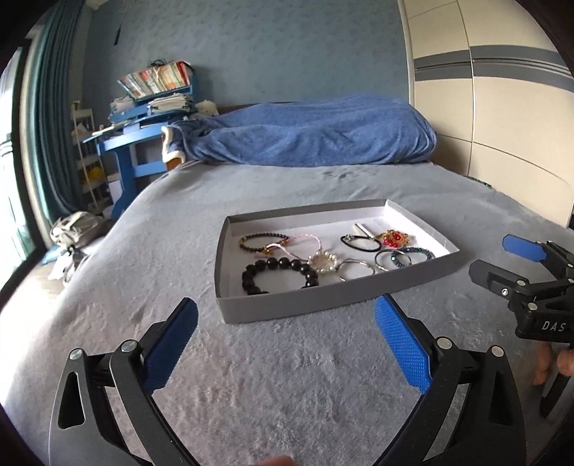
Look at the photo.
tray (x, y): (334, 305)
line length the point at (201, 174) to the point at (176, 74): 112.9 cm
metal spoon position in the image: Not visible
